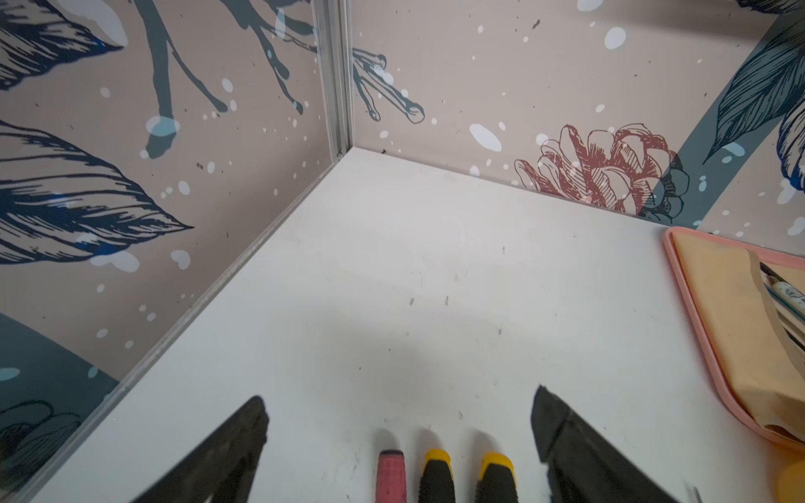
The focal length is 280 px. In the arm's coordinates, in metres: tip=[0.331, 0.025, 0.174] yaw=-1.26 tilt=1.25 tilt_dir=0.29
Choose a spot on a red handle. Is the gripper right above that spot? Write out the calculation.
Red handle: at (391, 475)
Going straight down, the gripper lands at: (385, 478)
Error right in the picture: about 0.005 m
Error up in the picture: about 0.002 m
Picture right, in the arm's axes = (cos(yaw), sin(yaw)) = (cos(-1.26), sin(-1.26)) = (0.306, -0.952)
Picture up, in the arm's axes = (-sin(yaw), cos(yaw)) = (0.952, 0.306)
Move = error right * picture right + error up * picture up = 0.005 * (0.306, -0.952) + 0.002 * (0.952, 0.306) = (0.003, -0.004) m
Goal = tip + move = (0.331, 0.025) + (0.003, -0.004) = (0.334, 0.021) m
Length of the move = sqrt(0.003^2 + (-0.004)^2) = 0.005 m
Lined up (within 0.02 m)? 0.005 < 0.02, so yes
